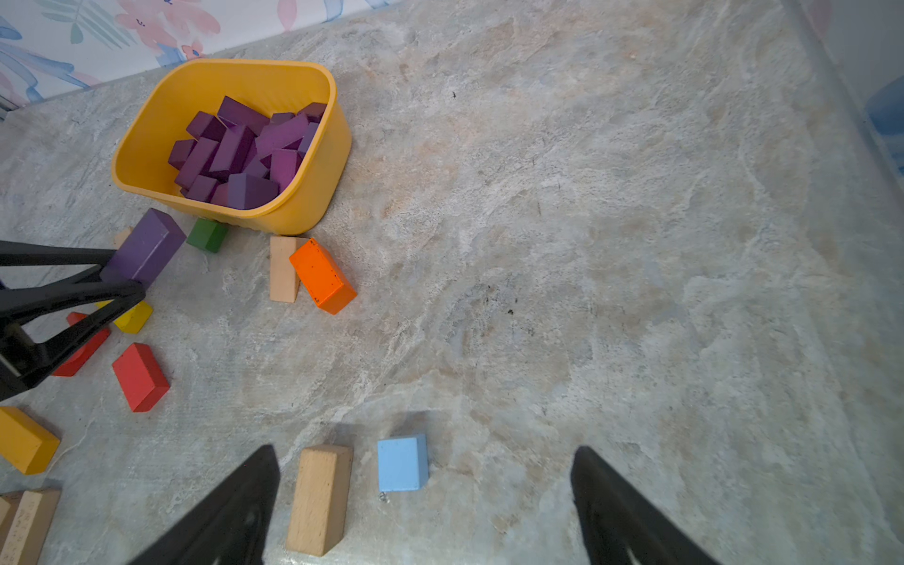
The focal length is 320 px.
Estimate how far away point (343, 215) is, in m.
0.35
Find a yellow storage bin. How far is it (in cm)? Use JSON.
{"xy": [271, 85], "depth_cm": 36.6}
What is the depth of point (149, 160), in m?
0.37
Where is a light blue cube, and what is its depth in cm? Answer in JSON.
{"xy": [403, 472], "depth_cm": 23.8}
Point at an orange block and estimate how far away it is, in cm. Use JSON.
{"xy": [325, 281], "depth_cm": 29.8}
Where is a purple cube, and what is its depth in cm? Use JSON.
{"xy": [146, 252], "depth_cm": 24.7}
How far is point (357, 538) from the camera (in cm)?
25.7
